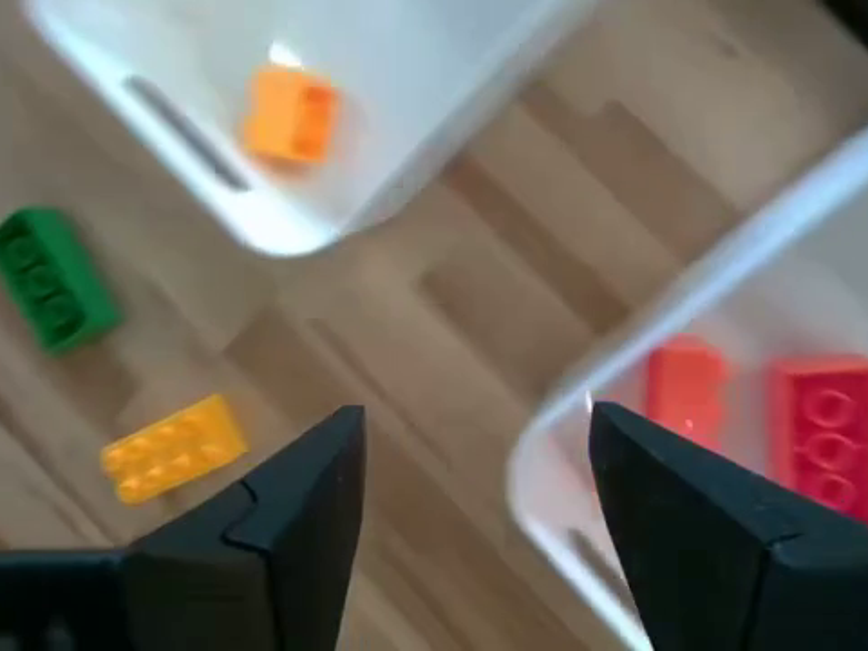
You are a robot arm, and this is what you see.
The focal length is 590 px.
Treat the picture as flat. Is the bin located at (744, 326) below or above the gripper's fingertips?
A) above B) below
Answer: A
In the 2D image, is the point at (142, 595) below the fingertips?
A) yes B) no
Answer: A
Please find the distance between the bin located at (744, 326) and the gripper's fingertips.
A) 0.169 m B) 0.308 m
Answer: A
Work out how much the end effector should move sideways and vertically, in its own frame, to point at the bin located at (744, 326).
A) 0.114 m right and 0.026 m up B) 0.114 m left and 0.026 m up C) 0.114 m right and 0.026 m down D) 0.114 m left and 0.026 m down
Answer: C
